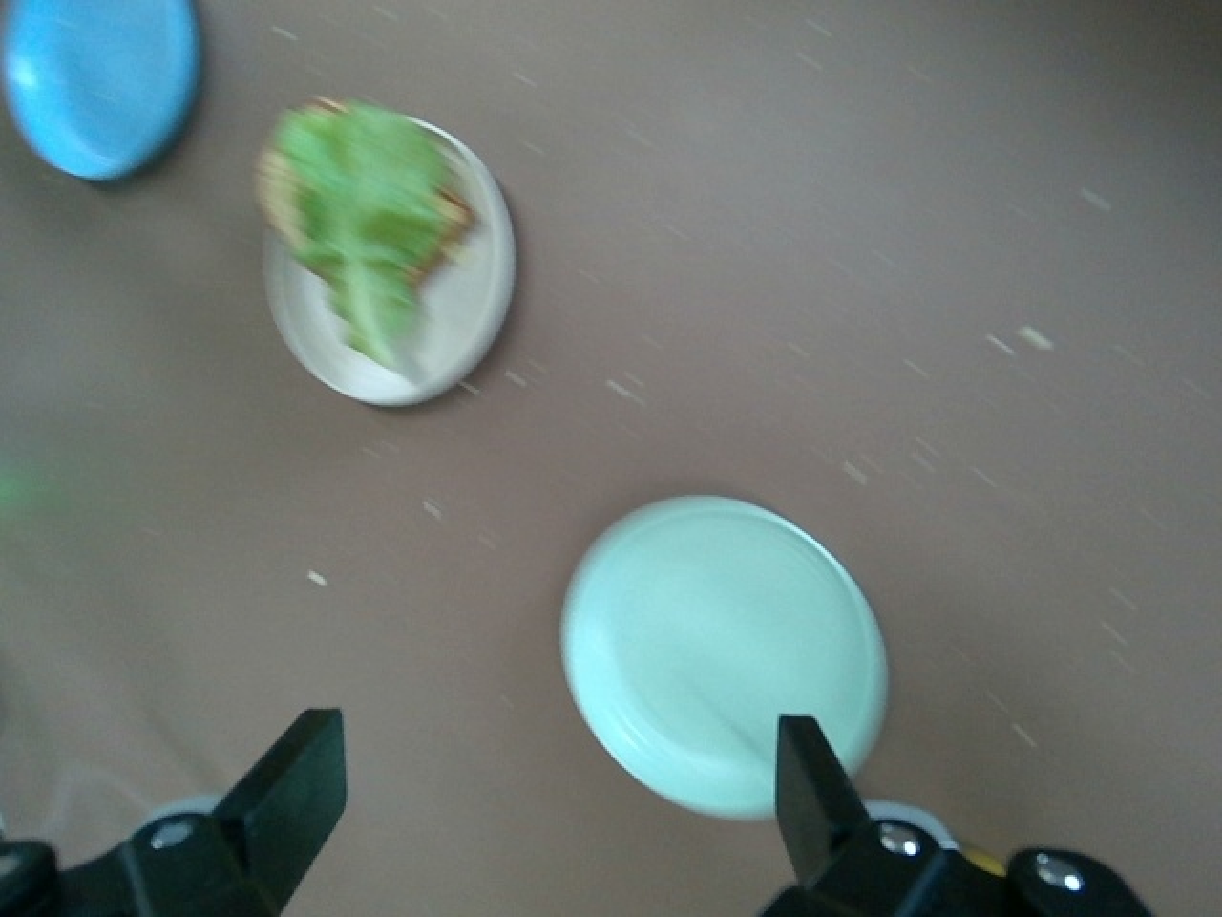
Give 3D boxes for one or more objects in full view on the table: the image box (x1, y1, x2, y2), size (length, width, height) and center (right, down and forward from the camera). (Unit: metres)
white plate: [265, 118, 516, 407], [0.204, 0.165, 0.022], [-0.154, -0.124, 0.540] m

